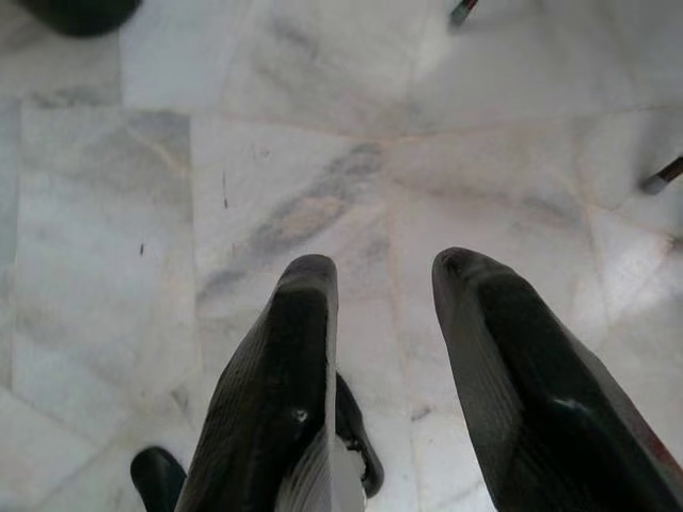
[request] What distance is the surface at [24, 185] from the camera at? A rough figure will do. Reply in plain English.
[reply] The surface at [24, 185] appears at a camera distance of 79 centimeters.
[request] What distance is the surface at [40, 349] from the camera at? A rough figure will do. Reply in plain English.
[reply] The surface at [40, 349] appears at a camera distance of 72 centimeters.
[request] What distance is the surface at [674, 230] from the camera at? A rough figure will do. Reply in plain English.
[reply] The surface at [674, 230] appears at a camera distance of 68 centimeters.
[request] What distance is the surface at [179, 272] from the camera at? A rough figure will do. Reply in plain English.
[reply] The surface at [179, 272] appears at a camera distance of 72 centimeters.
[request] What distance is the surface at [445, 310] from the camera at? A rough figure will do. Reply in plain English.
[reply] The surface at [445, 310] appears at a camera distance of 9 centimeters.
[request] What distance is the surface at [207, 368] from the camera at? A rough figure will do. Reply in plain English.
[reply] The surface at [207, 368] appears at a camera distance of 69 centimeters.
